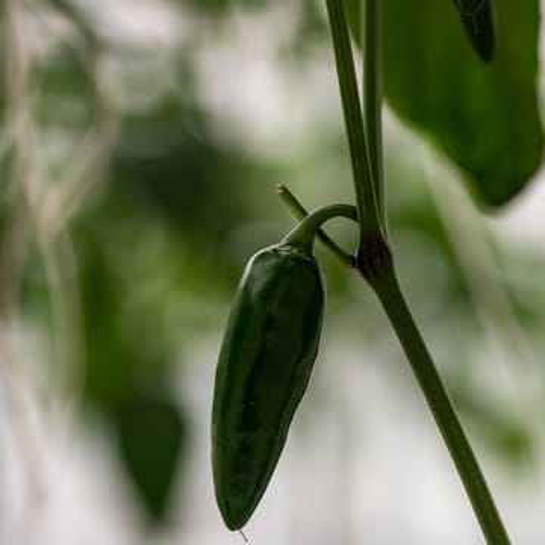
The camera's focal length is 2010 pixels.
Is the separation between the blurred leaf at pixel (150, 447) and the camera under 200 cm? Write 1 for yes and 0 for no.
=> 1
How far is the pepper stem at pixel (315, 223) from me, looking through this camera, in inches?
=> 19.8 in, roughly.
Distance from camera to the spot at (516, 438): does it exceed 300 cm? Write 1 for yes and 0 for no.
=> 0
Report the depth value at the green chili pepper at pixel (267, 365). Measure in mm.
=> Close to 487 mm.
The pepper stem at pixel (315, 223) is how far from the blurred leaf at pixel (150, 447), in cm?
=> approx 52.9 cm
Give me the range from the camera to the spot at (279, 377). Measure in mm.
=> Roughly 487 mm from the viewpoint.
